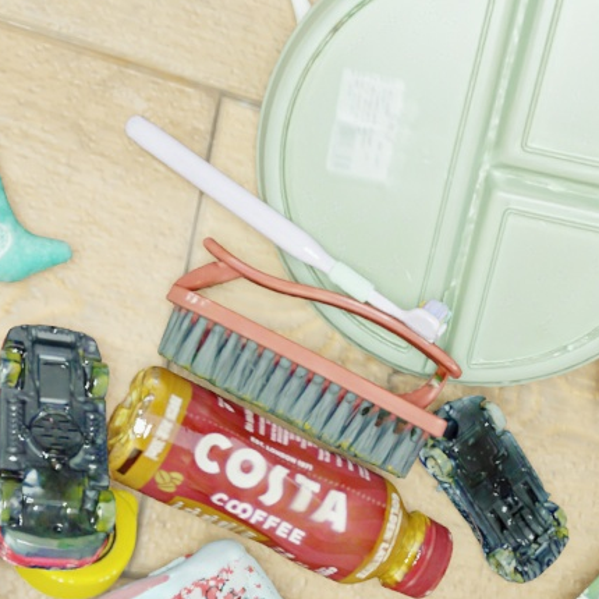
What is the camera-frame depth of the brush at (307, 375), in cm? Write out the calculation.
Opposite edges: (170, 286), (449, 427)
True size across the view ≈ 15.1 cm
Size in pixels = √((449 − 170)² + (427 − 286)²) = 313 px
Focal length ≈ 1280 px
Distance = focal length × true size / size in pixels = 1280 × 15.1 / 313 = 61.8 cm
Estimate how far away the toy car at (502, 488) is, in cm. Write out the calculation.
Opposite edges: (441, 405), (548, 567)
True size across the view ≈ 10.2 cm
Size in pixels = √((548 − 441)² + (567 − 405)²) = 194 px
Distance = focal length × true size / size in pixels = 1280 × 10.2 / 194 = 67.3 cm
